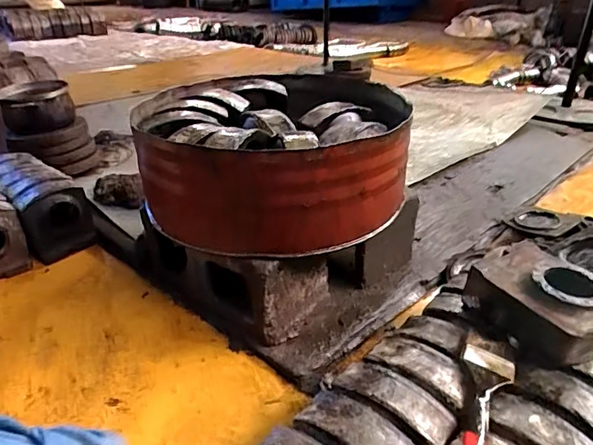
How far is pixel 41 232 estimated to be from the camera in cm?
124.3

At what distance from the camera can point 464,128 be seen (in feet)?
6.21

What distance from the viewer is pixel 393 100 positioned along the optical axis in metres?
1.00

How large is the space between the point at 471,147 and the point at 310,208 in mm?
1164

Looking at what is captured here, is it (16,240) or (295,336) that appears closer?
(295,336)

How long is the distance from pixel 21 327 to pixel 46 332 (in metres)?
0.07

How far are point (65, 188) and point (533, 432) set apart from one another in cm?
122.7

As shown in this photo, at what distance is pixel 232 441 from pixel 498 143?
1452 millimetres

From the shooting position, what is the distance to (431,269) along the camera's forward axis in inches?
43.44

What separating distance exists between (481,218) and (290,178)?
0.76 m

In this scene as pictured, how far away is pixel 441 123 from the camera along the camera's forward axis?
6.473ft

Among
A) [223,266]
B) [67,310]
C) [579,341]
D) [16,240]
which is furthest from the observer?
[16,240]

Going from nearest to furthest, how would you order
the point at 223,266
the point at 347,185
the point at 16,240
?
the point at 347,185 < the point at 223,266 < the point at 16,240

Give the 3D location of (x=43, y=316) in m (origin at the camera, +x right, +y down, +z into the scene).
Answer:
(-0.577, 0.214, 1.075)

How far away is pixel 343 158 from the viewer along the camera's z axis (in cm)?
77.4

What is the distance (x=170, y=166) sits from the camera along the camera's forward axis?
0.86 meters

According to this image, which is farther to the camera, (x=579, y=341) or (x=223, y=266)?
(x=223, y=266)

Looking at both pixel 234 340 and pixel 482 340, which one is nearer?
pixel 482 340

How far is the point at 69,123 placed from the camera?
1888 millimetres

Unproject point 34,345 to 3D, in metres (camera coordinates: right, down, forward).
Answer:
(-0.559, 0.262, 1.006)

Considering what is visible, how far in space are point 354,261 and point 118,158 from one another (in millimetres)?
1459

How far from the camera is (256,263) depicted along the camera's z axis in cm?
84.1

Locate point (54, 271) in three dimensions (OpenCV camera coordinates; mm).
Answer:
(-643, 131, 1252)
